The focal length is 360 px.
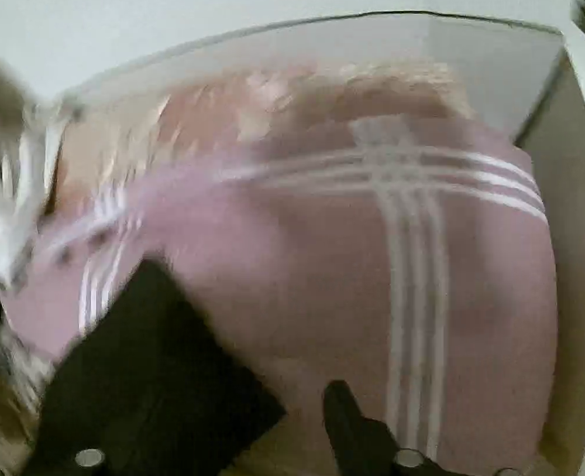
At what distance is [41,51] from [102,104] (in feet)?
0.227

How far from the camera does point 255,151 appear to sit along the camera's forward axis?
0.165 m

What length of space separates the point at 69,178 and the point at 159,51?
0.374 ft

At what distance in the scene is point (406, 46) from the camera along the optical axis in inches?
7.80

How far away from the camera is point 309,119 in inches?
7.62

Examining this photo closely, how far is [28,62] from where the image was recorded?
19.8 cm

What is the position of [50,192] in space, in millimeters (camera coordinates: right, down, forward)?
(-181, -40, 239)

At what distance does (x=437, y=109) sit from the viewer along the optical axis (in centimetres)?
18.0

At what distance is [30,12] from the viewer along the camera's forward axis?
0.524 feet

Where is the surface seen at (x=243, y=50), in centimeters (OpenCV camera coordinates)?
(-2.7, -11.7, 21.0)

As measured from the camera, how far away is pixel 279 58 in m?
0.214

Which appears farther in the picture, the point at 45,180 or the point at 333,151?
the point at 45,180

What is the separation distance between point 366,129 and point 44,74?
0.232m

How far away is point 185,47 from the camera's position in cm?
20.7

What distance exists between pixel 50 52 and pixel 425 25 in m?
0.240

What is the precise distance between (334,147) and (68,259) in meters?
0.156

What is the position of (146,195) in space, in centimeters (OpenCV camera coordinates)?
(-7.2, -2.2, 17.6)

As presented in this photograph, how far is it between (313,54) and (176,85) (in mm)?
94

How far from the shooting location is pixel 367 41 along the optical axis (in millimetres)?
198

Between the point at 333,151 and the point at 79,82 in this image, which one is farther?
the point at 79,82
